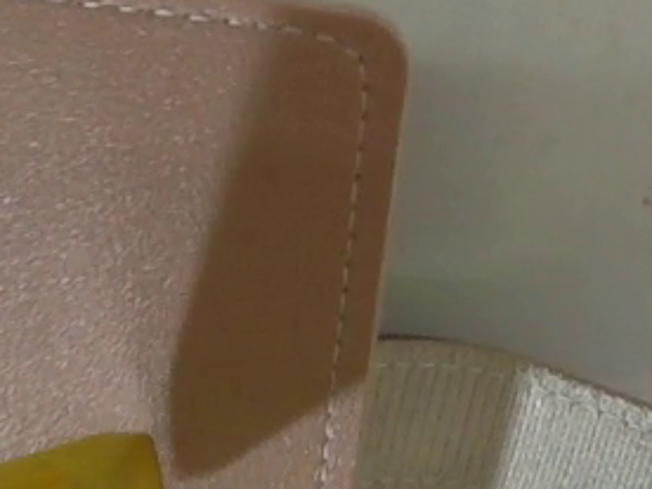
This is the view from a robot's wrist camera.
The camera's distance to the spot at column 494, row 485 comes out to 12.0 centimeters.
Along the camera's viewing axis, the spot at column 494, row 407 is 11.5 centimeters out.
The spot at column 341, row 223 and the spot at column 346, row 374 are 1.7 centimeters apart.
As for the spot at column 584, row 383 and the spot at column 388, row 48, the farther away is the spot at column 584, row 383.
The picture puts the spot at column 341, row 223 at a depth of 9.3 centimeters.
